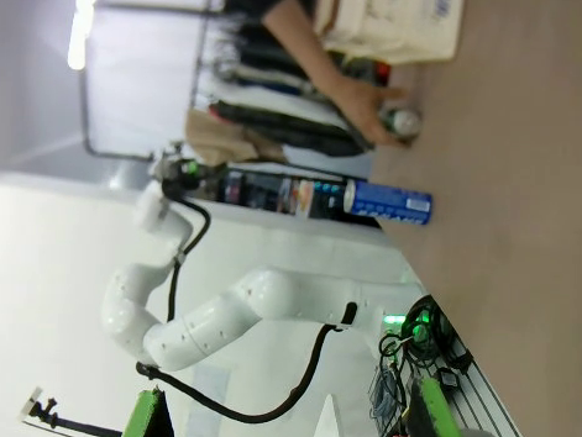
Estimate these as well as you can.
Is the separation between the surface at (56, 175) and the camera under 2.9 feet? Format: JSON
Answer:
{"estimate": false}
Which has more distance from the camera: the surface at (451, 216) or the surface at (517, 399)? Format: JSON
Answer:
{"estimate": "surface at (451, 216)"}
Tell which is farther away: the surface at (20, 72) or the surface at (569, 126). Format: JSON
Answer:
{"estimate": "surface at (20, 72)"}
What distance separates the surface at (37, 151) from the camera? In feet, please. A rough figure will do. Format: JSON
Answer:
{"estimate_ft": 7}
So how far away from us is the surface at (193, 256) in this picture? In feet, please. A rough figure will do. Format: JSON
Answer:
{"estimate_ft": 5}
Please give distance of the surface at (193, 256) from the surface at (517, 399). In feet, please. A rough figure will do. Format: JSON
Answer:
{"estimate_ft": 5}
